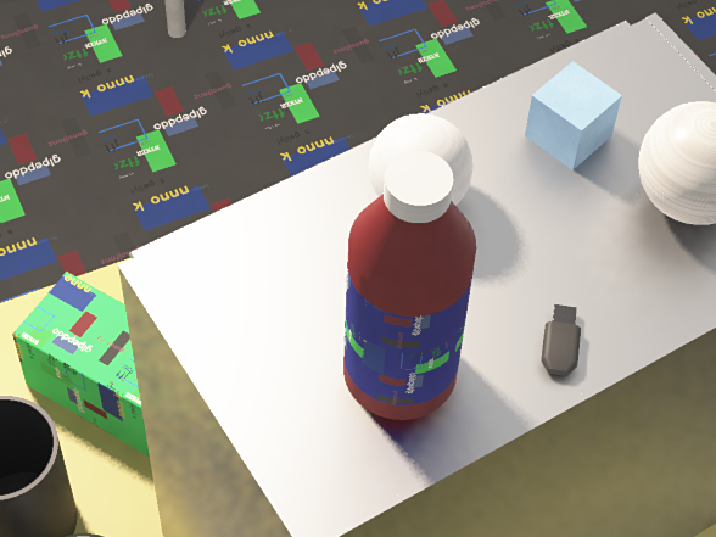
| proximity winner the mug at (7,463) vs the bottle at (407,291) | the bottle |
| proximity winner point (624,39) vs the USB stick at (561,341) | the USB stick at (561,341) |
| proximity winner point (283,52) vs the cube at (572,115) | the cube at (572,115) |
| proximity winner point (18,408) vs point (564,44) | point (18,408) |
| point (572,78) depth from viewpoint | 90.8 cm |
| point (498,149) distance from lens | 92.4 cm |
